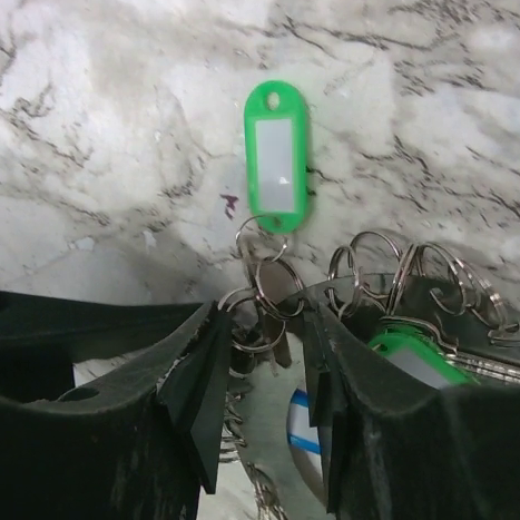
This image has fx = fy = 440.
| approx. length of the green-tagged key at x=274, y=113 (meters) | 0.05 |
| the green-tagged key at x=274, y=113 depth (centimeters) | 14 |
